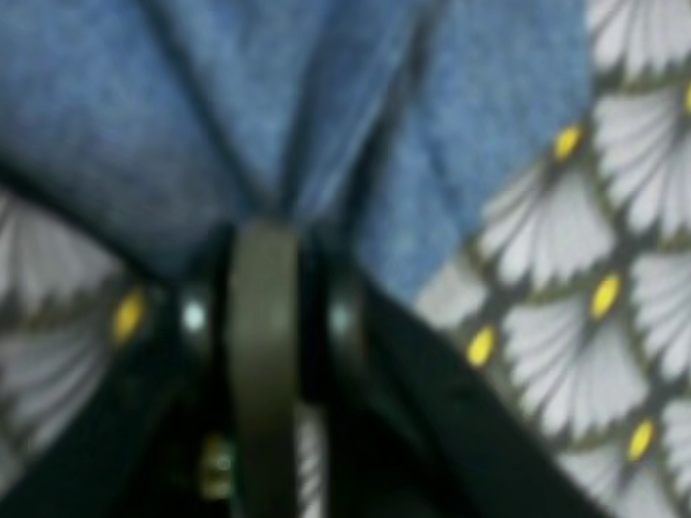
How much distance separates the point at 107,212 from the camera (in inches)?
4.18

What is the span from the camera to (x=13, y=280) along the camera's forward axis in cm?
10.9

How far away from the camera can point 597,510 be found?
0.07 meters

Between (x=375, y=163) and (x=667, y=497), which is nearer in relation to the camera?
(x=375, y=163)

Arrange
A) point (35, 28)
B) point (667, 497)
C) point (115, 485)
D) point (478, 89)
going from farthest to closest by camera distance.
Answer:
point (667, 497)
point (478, 89)
point (35, 28)
point (115, 485)

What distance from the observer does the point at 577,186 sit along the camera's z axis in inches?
5.38

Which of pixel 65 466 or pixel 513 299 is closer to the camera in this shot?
pixel 65 466

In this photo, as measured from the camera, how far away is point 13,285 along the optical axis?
10.9 centimetres

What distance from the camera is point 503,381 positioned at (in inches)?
5.35

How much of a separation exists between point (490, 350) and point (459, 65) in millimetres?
48

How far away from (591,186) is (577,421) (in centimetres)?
4.2

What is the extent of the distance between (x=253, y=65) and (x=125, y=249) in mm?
32

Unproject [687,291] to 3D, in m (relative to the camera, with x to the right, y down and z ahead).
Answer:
(0.062, 0.006, 0.145)

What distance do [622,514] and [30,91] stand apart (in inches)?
4.94

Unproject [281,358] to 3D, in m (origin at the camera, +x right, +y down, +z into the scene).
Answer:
(-0.008, 0.012, 0.092)

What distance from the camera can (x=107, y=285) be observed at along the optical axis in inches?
4.39

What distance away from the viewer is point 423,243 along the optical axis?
0.12m

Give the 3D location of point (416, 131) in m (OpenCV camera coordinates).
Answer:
(0.010, -0.018, 0.117)

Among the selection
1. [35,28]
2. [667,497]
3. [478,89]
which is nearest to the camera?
[35,28]

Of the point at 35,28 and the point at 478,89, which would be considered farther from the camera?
the point at 478,89

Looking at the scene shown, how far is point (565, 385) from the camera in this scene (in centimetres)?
14.0

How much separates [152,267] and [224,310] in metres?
0.02

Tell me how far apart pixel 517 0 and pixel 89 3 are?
64 millimetres
